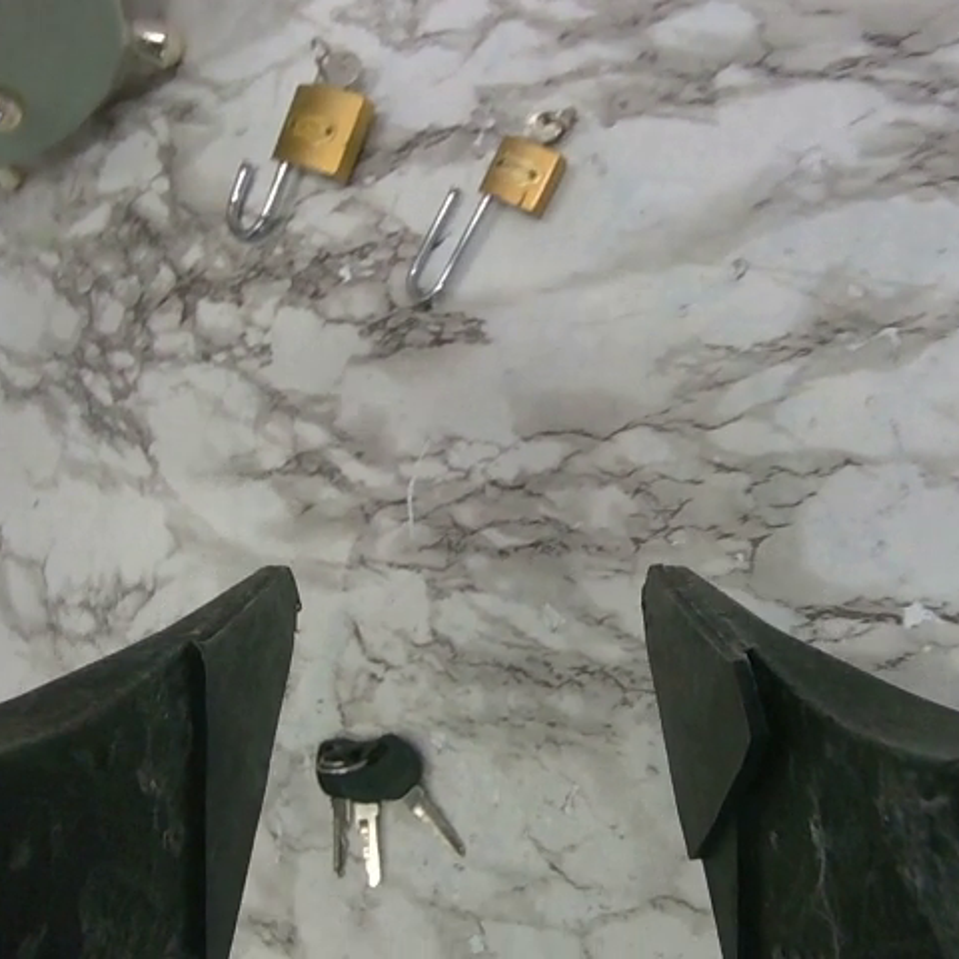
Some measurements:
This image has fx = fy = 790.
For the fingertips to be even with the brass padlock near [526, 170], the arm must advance 8.8 inches.
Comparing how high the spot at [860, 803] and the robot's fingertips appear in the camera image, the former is lower.
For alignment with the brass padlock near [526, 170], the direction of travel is right.
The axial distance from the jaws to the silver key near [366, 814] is 0.7 inches.
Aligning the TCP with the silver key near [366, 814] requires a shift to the left.
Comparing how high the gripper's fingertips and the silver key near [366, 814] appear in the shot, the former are higher.
